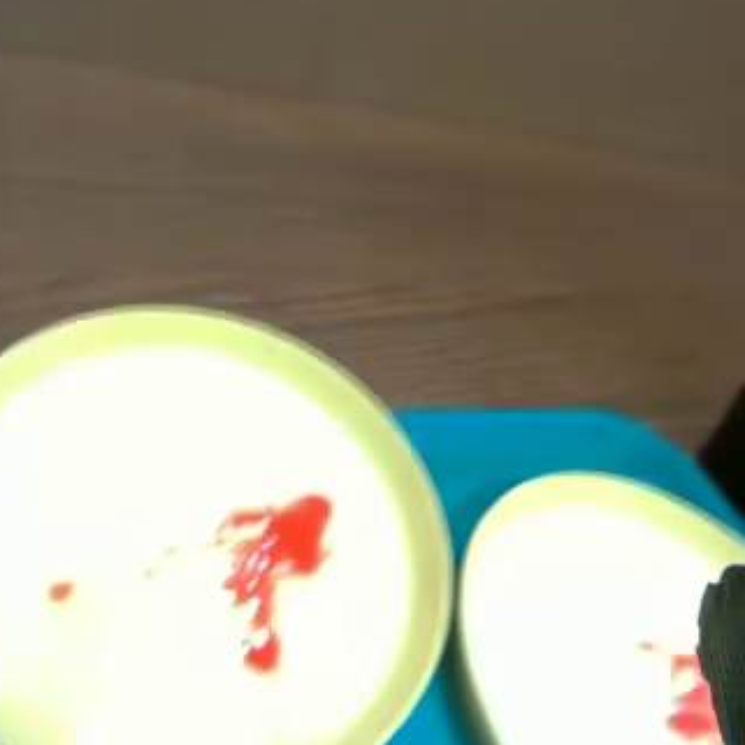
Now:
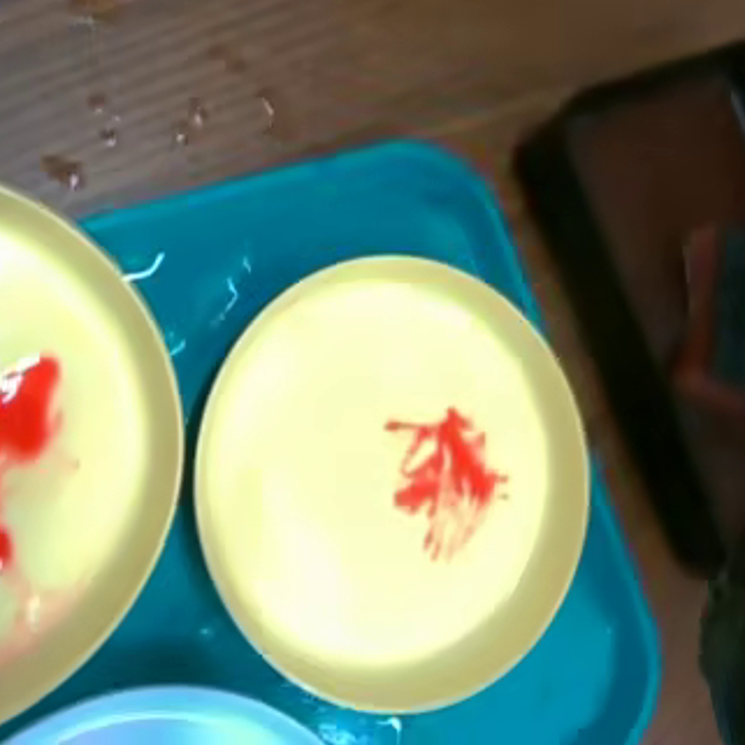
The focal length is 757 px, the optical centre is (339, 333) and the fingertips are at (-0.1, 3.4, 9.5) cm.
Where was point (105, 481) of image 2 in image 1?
[368, 617]
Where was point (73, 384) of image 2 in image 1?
[343, 521]
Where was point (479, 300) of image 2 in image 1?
[703, 538]
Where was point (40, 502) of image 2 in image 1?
[309, 615]
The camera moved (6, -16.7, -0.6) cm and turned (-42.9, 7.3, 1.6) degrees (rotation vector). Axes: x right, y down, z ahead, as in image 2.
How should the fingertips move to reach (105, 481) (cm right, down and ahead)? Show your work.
In image 1: (368, 617)
Lens distortion: small
Corrected for the turn = (368, 617) rotated by (42.9, -7.3, -1.6) degrees = (266, 22)
Shift in y = 22 - 481 = -459 px
Pixels from centre = 22 - 333 = -311 px
Depth = (focal length × move down - pixels from centre × move ahead) / shift = (757 × (-16.7) - (-311) × (-0.6)) / (-459) = (-12641.9 - 186.6) / (-459) = -12828.5 / (-459) = 27.9 cm
Right of the camera = (x - centre x) × depth / focal length = (105 - 339) × 27.9 / 757 = -8.6 cm
Down from the camera = (y - centre y) × depth / focal length = (481 - 333) × 27.9 / 757 = 5.5 cm
From the fingertips = (right, down, depth) - fingertips = (-8.6, 5.5, 27.9) - (-0.1, 3.4, 9.5) = (-8.5, 2.1, 18.4) cm
Between the fingers? no
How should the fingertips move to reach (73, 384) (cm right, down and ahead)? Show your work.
In image 1: (343, 521)
Lens distortion: small
Corrected for the turn = (343, 521) rotated by (42.9, -7.3, -1.6) degrees = (233, -86)
Shift in y = -86 - 384 = -470 px
Pixels from centre = -86 - 333 = -419 px
Depth = (focal length × move down - pixels from centre × move ahead) / shift = (757 × (-16.7) - (-419) × (-0.6)) / (-470) = (-12641.9 - 251.4) / (-470) = -12893.3 / (-470) = 27.4 cm
Right of the camera = (x - centre x) × depth / focal length = (73 - 339) × 27.4 / 757 = -9.6 cm
Down from the camera = (y - centre y) × depth / focal length = (384 - 333) × 27.4 / 757 = 1.8 cm
From the fingertips = (right, down, depth) - fingertips = (-9.6, 1.8, 27.4) - (-0.1, 3.4, 9.5) = (-9.5, -1.6, 17.9) cm
Between the fingers? no
